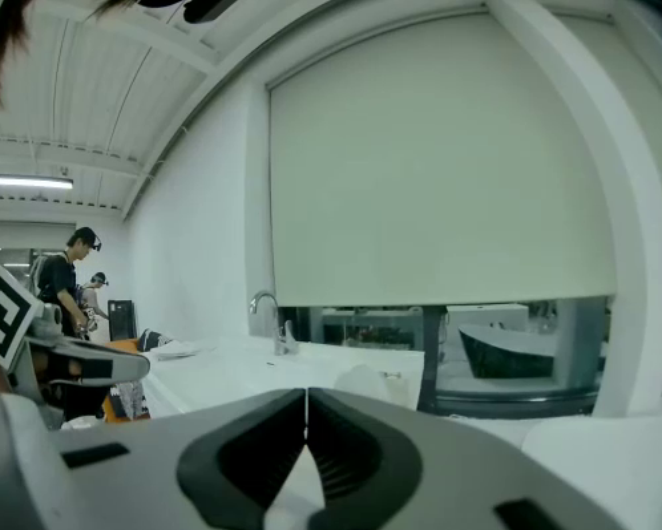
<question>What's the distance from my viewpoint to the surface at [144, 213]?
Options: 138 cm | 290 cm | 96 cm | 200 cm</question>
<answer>200 cm</answer>
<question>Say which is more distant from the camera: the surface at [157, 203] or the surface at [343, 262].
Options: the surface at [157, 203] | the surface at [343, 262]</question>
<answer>the surface at [157, 203]</answer>
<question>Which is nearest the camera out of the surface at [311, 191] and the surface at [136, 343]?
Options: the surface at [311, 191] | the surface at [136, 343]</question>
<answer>the surface at [311, 191]</answer>
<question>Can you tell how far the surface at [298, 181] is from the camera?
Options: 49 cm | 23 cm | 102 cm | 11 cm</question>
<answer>102 cm</answer>
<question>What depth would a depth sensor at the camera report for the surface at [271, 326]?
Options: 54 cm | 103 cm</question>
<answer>103 cm</answer>
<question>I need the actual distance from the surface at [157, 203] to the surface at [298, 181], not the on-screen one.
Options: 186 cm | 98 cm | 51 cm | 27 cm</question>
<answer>186 cm</answer>
